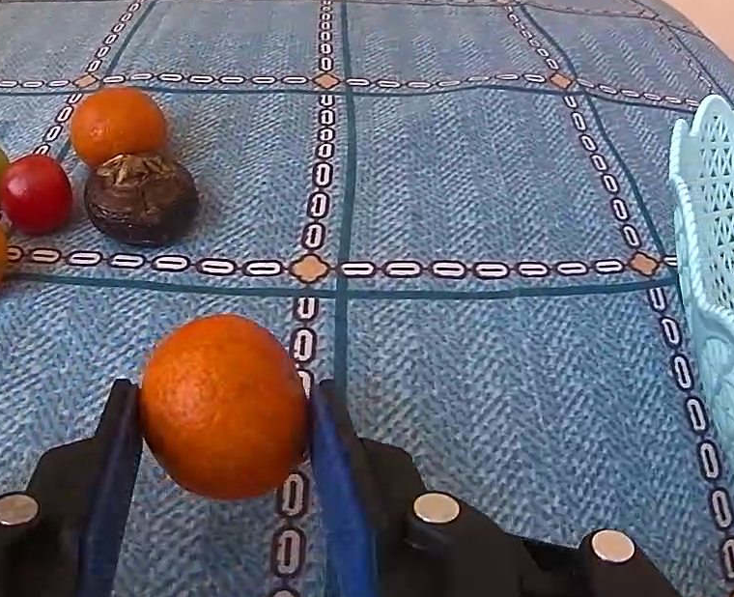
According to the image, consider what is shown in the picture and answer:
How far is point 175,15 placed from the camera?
1.068 ft

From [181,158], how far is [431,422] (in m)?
0.151

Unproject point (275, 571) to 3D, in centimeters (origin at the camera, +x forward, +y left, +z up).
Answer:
(13.2, 1.9, -6.6)

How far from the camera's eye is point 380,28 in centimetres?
32.9

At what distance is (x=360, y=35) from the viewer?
12.54 inches

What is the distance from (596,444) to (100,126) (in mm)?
206

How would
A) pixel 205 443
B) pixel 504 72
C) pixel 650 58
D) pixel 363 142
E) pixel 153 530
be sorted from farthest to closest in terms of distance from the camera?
1. pixel 650 58
2. pixel 504 72
3. pixel 363 142
4. pixel 153 530
5. pixel 205 443

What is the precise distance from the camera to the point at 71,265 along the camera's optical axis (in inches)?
7.44

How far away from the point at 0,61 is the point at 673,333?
1.195ft

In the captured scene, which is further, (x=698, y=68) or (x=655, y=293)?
(x=698, y=68)

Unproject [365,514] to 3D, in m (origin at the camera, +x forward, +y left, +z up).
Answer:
(0.080, -0.001, -0.030)

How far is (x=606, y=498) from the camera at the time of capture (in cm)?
15.1

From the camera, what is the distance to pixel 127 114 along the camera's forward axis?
208 mm

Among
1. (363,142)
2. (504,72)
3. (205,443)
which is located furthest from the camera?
(504,72)

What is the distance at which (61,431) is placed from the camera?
148 millimetres

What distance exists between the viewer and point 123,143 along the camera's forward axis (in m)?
0.207

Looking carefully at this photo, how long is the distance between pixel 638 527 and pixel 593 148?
18.0 cm

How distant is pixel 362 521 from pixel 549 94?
0.266 meters

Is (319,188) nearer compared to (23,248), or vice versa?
(23,248)

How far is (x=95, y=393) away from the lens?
0.158m

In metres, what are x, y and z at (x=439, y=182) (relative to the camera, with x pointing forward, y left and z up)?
(0.239, -0.031, 0.046)

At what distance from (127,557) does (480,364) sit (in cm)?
11.4

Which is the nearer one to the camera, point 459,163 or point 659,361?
point 659,361
